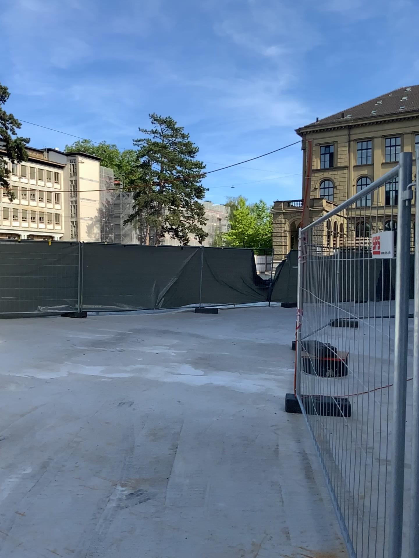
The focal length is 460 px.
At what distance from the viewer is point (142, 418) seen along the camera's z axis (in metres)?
4.61

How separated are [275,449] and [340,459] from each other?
0.55 meters

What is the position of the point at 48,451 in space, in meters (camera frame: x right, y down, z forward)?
(-1.33, 1.47, 3.82)

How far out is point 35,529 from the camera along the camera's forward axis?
2738mm

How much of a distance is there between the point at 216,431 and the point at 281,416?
81 cm

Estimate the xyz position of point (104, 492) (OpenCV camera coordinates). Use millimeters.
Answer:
(-712, 1508, 3176)

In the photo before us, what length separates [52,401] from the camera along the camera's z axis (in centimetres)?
497

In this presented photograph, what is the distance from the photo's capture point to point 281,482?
133 inches

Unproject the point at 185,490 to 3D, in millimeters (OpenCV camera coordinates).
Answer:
(-161, 1518, 3230)

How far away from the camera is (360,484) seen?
10.6 feet

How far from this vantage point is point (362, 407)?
3.21 metres

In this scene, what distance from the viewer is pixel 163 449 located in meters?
3.92

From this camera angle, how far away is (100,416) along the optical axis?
4.61 meters

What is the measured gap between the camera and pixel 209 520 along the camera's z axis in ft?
9.42
